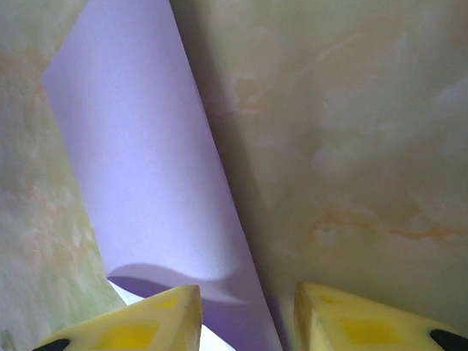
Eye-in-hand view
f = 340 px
How far is it from the fingertips to the paper at [120, 84]? Reply in plain English.
Answer: About 0.079 metres.
